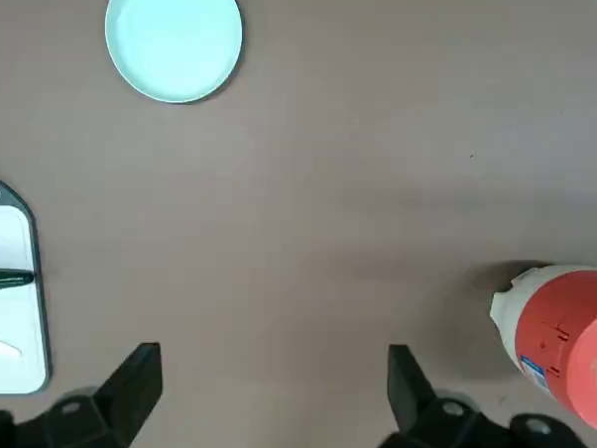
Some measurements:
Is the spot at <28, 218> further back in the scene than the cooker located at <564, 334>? Yes
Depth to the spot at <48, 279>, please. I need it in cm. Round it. 60 cm
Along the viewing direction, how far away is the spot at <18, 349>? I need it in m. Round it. 0.61 m
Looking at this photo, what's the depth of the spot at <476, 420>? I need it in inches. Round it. 4 in
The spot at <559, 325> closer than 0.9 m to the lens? Yes
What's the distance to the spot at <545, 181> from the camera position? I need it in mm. 570 mm
